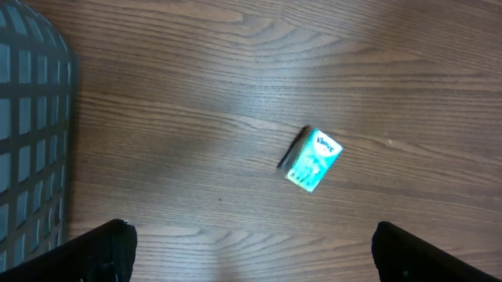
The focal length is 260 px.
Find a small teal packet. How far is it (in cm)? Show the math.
Position in the image: (314, 152)
Edges: (293, 182), (326, 135)
Size in the image = √((326 - 293)² + (182 - 135)²) = 57 px
Real size ≈ 7.3 cm
Depth = focal length × real size / size in the image = 260 × 7.3 / 57 = 33.3 cm
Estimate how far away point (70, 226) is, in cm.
32.2
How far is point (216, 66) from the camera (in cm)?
31.3
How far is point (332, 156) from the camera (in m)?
0.330
